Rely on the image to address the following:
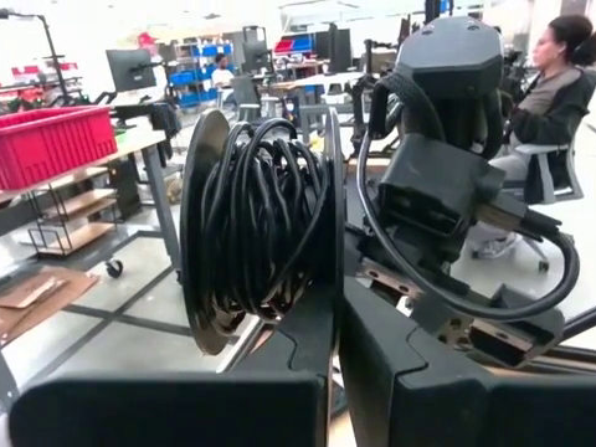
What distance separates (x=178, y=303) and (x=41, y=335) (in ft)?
2.52

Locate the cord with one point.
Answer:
[260, 211]

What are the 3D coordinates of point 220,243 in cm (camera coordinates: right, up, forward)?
(-2.1, -0.6, 11.0)

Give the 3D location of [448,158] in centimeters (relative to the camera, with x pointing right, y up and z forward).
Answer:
(8.4, 3.6, 22.4)

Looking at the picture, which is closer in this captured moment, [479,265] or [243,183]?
[243,183]

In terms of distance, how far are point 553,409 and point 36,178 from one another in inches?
66.39

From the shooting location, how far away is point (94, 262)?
222.9cm

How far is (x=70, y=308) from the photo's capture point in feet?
8.26

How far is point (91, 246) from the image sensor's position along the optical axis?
2.36 meters

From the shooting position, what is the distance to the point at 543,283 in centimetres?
237.4

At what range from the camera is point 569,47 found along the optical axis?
213.3 centimetres

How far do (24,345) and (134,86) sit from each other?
124.92 inches

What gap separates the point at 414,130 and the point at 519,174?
8.099ft

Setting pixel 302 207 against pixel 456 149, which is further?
pixel 456 149

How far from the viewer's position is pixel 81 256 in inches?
88.29

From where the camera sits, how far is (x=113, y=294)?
2641 millimetres

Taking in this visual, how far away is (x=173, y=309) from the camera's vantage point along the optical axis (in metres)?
2.44

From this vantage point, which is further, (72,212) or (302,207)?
(72,212)
